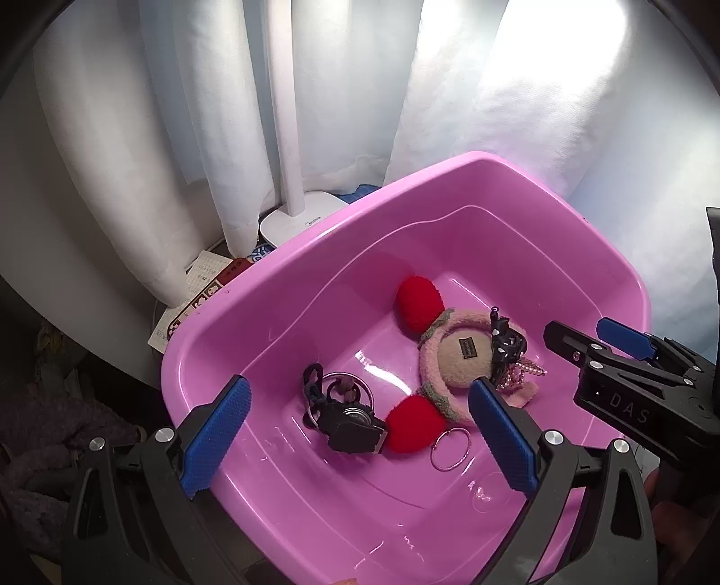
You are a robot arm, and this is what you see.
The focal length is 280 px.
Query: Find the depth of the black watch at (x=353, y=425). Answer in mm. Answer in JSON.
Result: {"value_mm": 198}
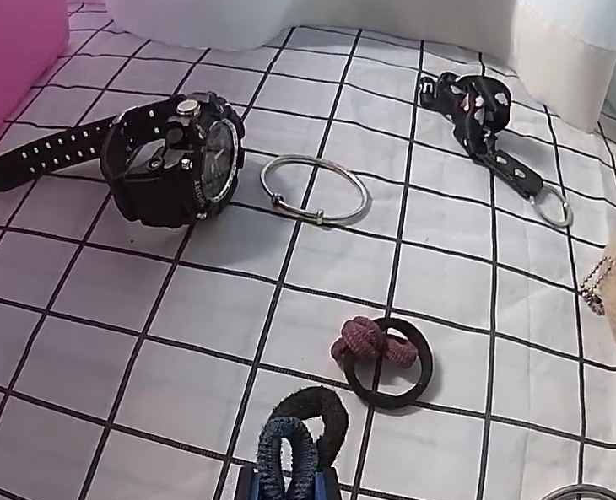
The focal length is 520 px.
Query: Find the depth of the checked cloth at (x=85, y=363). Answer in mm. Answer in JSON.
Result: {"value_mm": 189}
